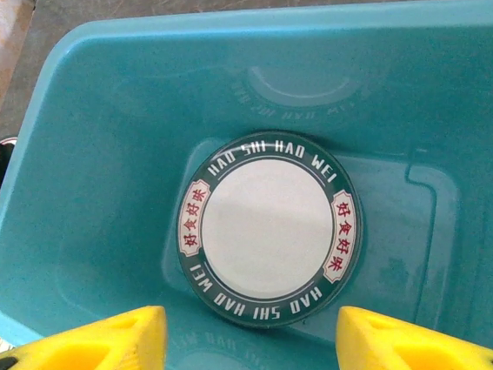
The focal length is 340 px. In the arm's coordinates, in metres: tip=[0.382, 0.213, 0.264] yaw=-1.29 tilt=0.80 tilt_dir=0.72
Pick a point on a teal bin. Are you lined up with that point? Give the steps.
Teal bin: pixel (409, 89)
Going straight down, the gripper lands at: (357, 293)
Error right in the picture ≈ 0.055 m
Error up in the picture ≈ 0.123 m
Picture right, in the arm's axes = (cos(yaw), sin(yaw)) = (cos(-1.29), sin(-1.29)) = (0.277, -0.961)
Picture up, in the arm's axes = (-sin(yaw), cos(yaw)) = (0.961, 0.277)
Move = error right × picture right + error up × picture up = 0.055 × (0.277, -0.961) + 0.123 × (0.961, 0.277) = (0.133, -0.019) m
New position = tip + move = (0.382, 0.213) + (0.133, -0.019) = (0.515, 0.194) m
Length of the move = √(0.133² + (-0.019)²) = 0.134 m
Lined up (within 0.02 m)? 0.134 ≥ 0.02, so no
